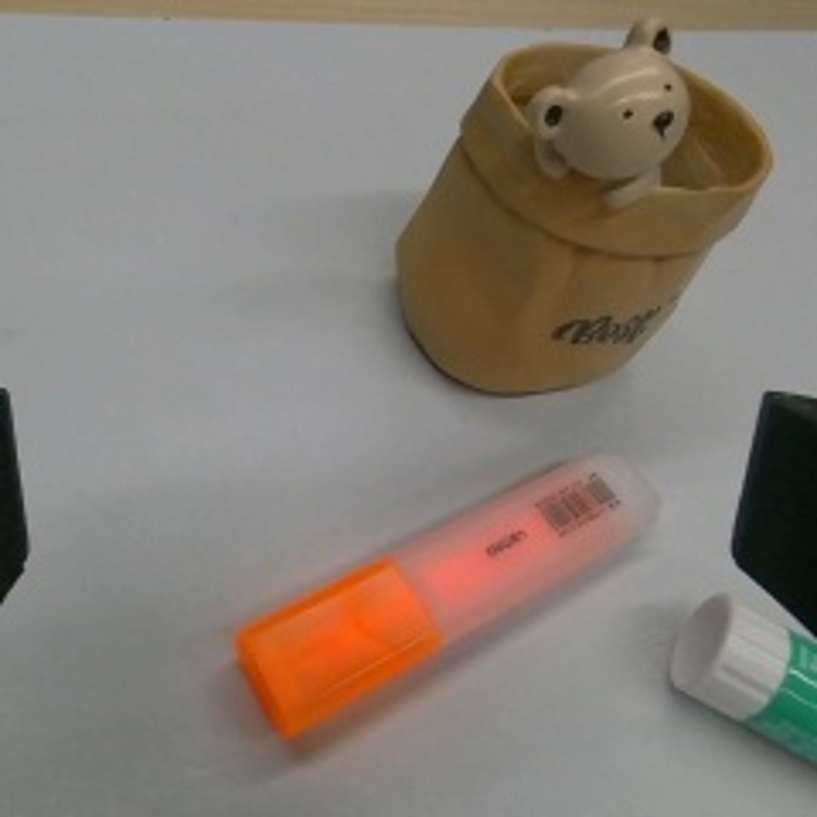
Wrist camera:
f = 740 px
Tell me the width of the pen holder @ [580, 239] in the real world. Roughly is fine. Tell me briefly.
It measures about 0.10 m.
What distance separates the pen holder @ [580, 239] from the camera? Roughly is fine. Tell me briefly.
Roughly 0.18 m.
